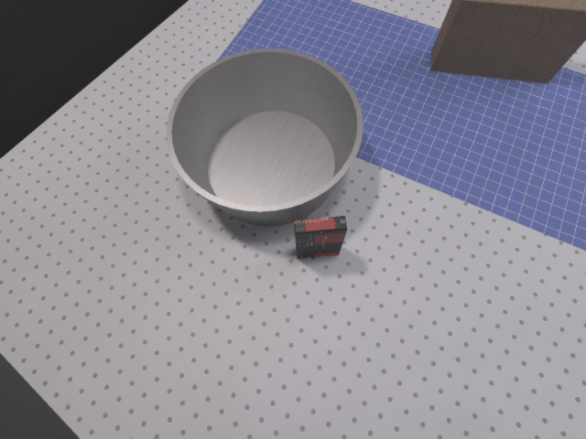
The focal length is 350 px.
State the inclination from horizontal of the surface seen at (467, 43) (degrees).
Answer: 90 degrees.
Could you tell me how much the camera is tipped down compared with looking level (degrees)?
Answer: 68 degrees.
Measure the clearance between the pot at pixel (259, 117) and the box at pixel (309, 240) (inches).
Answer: 0.4 inches.
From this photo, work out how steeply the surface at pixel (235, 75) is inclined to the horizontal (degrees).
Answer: 79 degrees.
